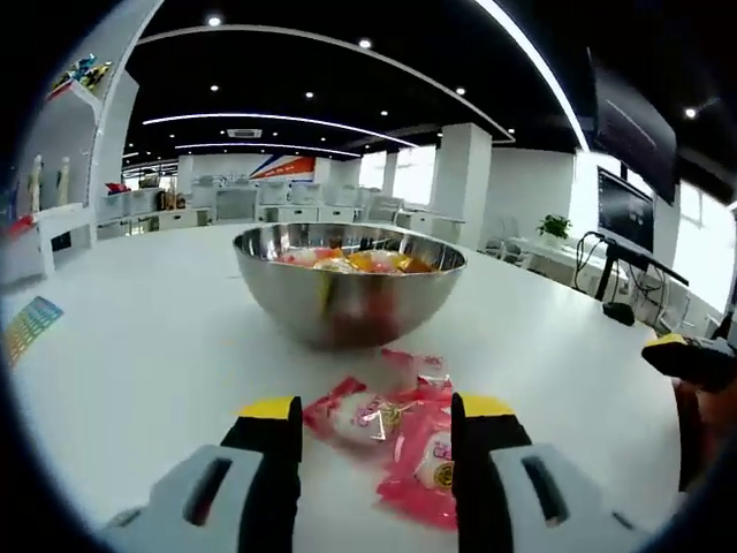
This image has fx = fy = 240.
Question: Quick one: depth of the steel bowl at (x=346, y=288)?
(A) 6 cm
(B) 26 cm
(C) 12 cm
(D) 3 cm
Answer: (C)

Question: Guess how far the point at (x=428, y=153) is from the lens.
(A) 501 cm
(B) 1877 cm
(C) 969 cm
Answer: (A)

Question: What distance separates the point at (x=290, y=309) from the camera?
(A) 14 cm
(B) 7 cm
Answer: (A)

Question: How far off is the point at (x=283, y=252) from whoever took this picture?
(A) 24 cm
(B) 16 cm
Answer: (A)

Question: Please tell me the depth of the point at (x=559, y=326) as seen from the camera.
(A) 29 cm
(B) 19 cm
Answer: (A)

